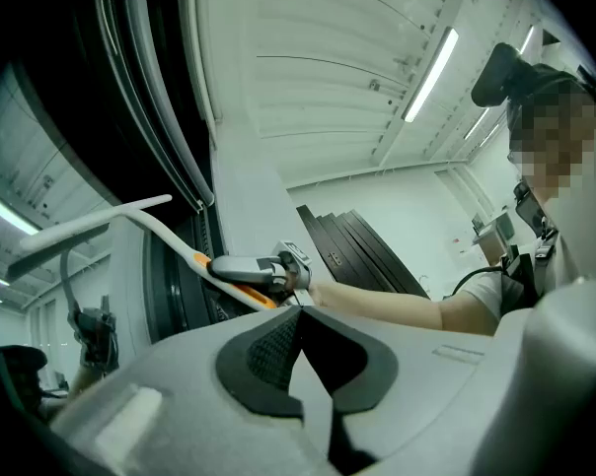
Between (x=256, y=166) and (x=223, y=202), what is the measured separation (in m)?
0.209

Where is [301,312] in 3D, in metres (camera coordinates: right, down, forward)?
(0.002, 0.053, 0.099)

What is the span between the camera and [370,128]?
1568mm

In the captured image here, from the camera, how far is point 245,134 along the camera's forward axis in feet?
2.085

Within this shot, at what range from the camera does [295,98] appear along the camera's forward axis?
3.288 ft

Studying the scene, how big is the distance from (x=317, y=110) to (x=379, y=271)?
1519 millimetres

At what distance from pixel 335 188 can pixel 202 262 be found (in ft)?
7.067

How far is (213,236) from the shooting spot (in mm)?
370

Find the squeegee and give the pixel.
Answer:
(99,222)

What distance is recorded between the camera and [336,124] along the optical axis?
1394 mm

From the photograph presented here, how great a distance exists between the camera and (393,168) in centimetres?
227.1

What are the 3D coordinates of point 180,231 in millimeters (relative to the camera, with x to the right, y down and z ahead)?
(-304, -17, 327)

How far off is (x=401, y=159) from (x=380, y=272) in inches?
113.69

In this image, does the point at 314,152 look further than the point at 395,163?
No

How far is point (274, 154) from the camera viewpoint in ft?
4.871

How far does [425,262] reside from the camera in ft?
5.396

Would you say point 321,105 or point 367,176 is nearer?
point 321,105
